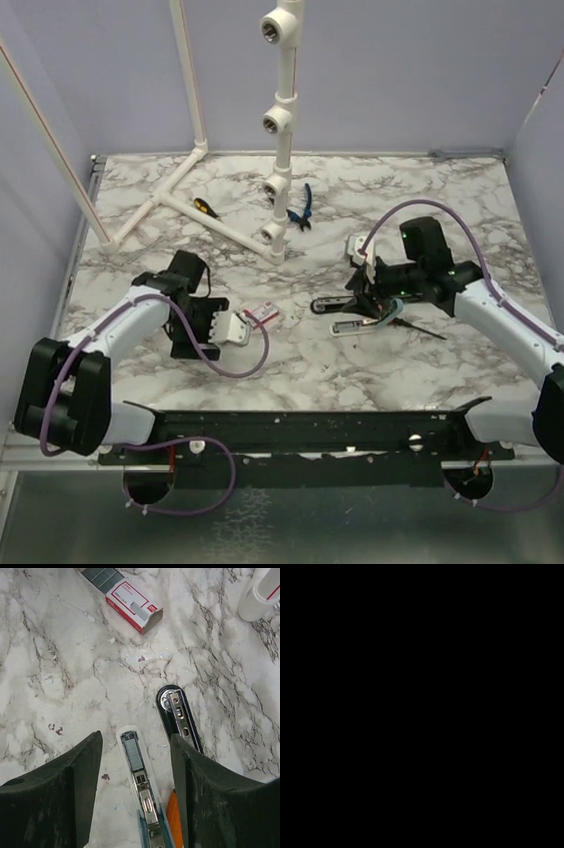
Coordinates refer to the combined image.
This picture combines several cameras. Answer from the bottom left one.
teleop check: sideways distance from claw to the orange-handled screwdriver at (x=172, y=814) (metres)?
right: 0.037
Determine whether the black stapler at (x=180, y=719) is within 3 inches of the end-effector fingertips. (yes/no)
No
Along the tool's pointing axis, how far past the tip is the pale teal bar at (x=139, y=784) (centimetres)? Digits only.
1.5
